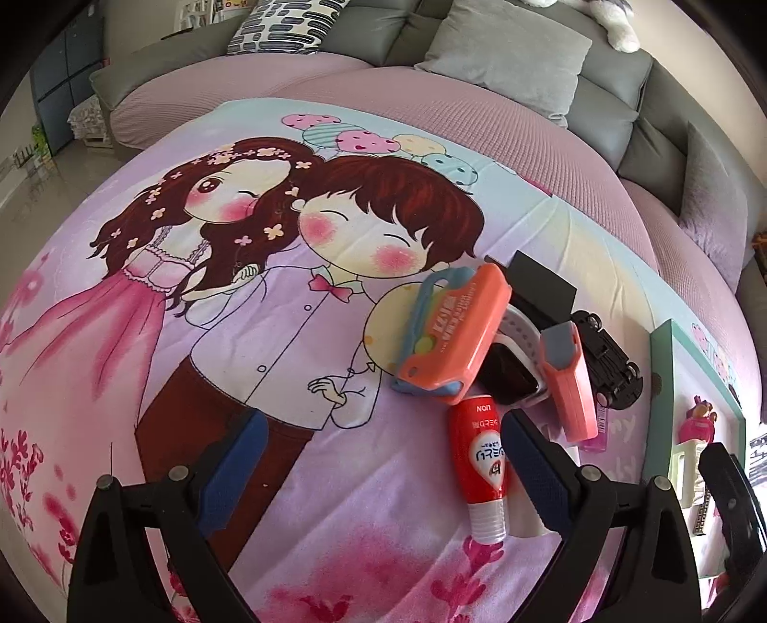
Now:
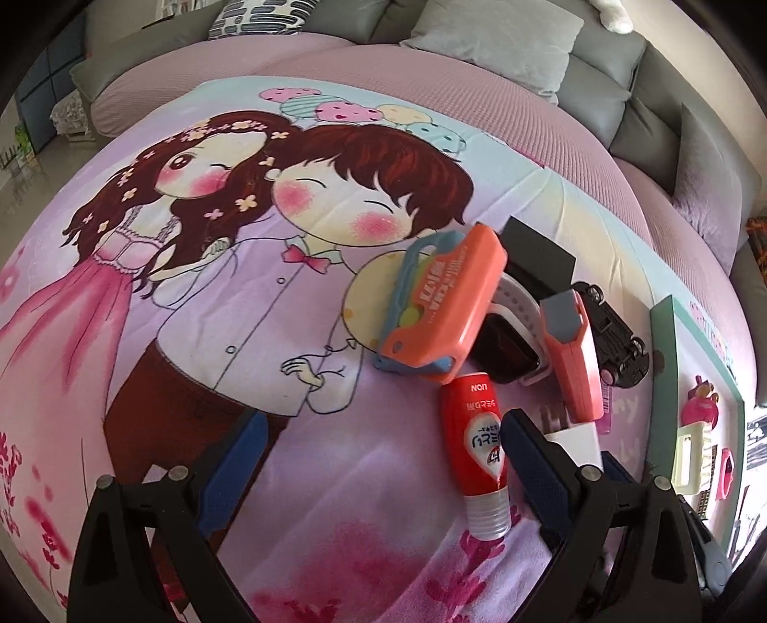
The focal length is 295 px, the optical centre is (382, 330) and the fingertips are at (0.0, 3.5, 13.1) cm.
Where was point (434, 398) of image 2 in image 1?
[444, 417]
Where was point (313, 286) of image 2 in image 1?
[337, 313]
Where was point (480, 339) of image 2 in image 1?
[486, 365]
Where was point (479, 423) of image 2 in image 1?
[482, 439]
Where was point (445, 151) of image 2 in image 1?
[458, 183]
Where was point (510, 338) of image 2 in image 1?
[513, 364]
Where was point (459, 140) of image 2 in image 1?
[471, 172]
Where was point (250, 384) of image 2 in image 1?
[279, 400]
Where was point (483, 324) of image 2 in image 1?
[488, 352]
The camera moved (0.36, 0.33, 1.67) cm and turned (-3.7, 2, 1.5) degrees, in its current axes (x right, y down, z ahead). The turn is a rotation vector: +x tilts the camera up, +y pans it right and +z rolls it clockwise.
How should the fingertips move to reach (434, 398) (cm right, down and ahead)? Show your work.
Match in image 1: (444, 417)
Lens distortion: small
With the camera's turn undone = (444, 417) rotated by (3.7, -2, -1.5) degrees = (434, 395)
Parallax in y = 395 - 398 = -3 px, too small to triangulate
Depth: about 13.1 cm
Right of the camera = (x - centre x) * depth / focal length = (434 - 382) * 13.1 / 295 = 2.3 cm
Down from the camera = (y - centre y) * depth / focal length = (398 - 330) * 13.1 / 295 = 3.0 cm
From the fingertips = (right, down, depth) - fingertips = (2.3, 3.0, 13.1) - (0.0, 3.5, 13.1) = (2.3, -0.5, 0.0) cm
Between the fingers? maybe
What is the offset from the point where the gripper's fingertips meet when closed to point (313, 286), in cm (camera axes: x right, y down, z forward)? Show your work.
Match in image 1: (337, 313)
Lens distortion: too large to triangulate
Depth: about 14.4 cm
Right of the camera = (x - centre x) * depth / focal length = (313 - 382) * 14.4 / 295 = -3.4 cm
Down from the camera = (y - centre y) * depth / focal length = (286 - 330) * 14.4 / 295 = -2.1 cm
From the fingertips = (right, down, depth) - fingertips = (-3.4, -2.1, 14.4) - (0.0, 3.5, 13.1) = (-3.4, -5.6, 1.3) cm
Between the fingers? no
